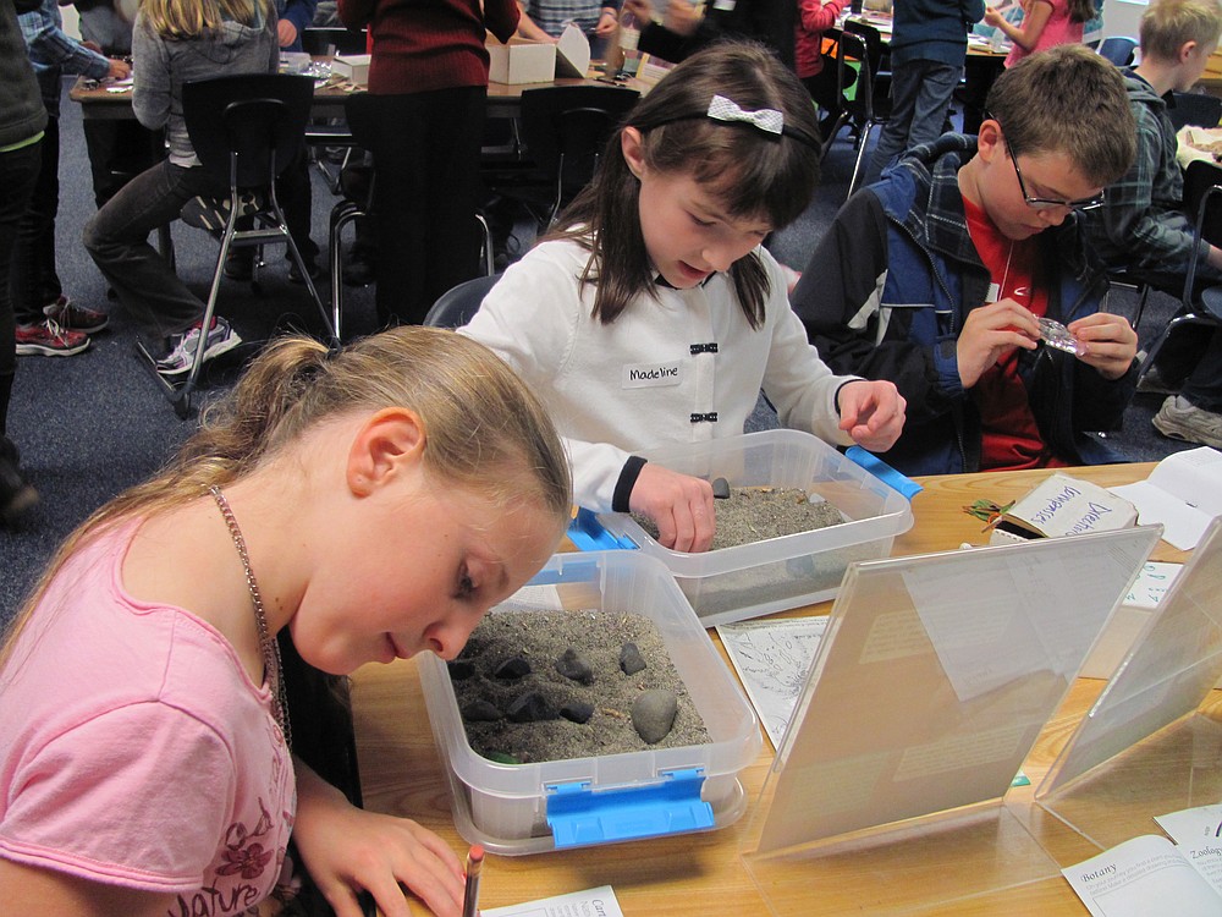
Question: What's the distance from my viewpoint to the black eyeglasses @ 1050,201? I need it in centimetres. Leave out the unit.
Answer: 187.4

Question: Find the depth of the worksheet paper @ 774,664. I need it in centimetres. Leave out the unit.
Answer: 137.7

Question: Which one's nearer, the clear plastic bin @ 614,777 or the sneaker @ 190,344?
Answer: clear plastic bin

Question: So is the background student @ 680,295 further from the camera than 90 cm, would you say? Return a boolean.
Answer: true

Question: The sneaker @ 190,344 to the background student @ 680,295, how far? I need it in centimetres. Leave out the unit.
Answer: 174.7

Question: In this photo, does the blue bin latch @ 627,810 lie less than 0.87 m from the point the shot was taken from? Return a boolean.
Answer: false

